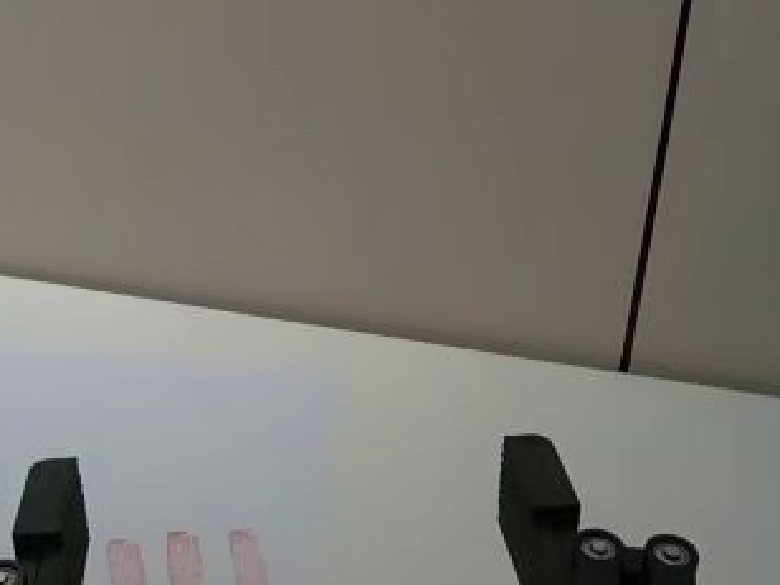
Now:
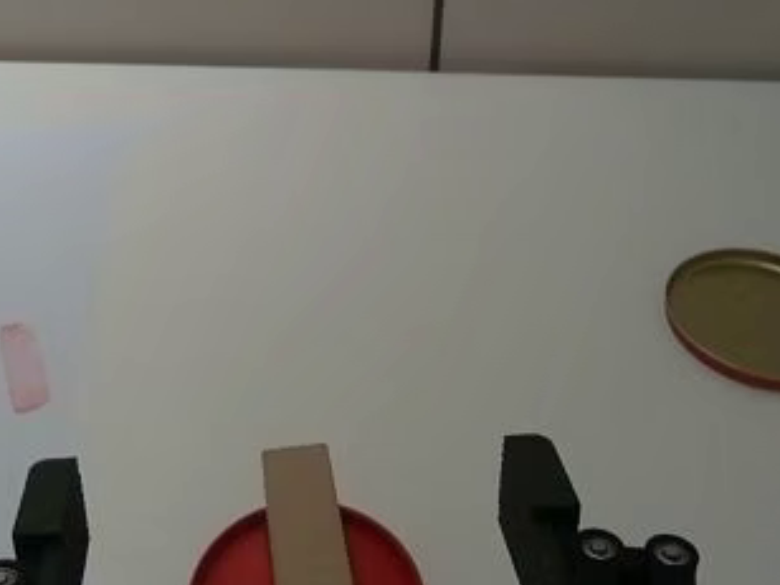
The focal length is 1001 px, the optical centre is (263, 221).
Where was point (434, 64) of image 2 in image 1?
[624, 365]
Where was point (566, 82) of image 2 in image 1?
[749, 397]
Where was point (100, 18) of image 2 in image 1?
[331, 288]
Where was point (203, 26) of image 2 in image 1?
[420, 306]
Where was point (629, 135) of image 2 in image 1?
out of view
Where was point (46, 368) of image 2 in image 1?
[269, 572]
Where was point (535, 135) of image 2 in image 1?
[720, 439]
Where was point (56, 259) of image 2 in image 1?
[281, 482]
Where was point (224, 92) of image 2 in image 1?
[433, 364]
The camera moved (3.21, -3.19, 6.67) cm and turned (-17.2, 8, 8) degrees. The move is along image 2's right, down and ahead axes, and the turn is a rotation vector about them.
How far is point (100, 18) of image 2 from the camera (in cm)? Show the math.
Match in image 1: (331, 288)
Lens distortion: small
Corrected for the turn = (331, 288) rotated by (17.2, -8, -8) degrees = (178, -17)
Disparity in x = 178 - 100 = 78 px
Pixels from centre = 178 - 263 = -85 px
Depth = (focal length * move right - pixels from centre * move ahead) / disparity = (1001 * 3.21 - (-85) * 6.67) / 78 = (3213.21 - (-566.95)) / 78 = 3780.16 / 78 = 48.5 cm
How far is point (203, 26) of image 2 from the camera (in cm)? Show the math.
Match in image 1: (420, 306)
Lens distortion: small
Corrected for the turn = (420, 306) rotated by (17.2, -8, -8) degrees = (269, -10)
Disparity in x = 269 - 203 = 66 px
Pixels from centre = 269 - 263 = 6 px
Depth = (focal length * move right - pixels from centre * move ahead) / disparity = (1001 * 3.21 - 6 * 6.67) / 66 = (3213.21 - 40.02) / 66 = 3173.19 / 66 = 48.1 cm
